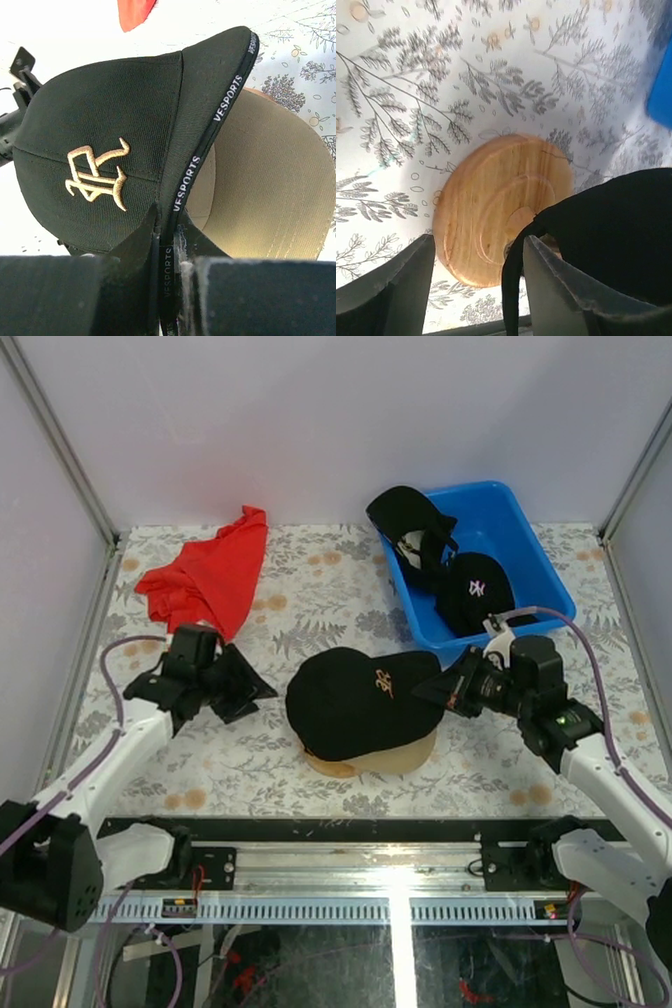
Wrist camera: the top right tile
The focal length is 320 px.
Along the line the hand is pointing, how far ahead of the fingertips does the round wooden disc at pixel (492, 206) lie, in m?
roughly 0.092m
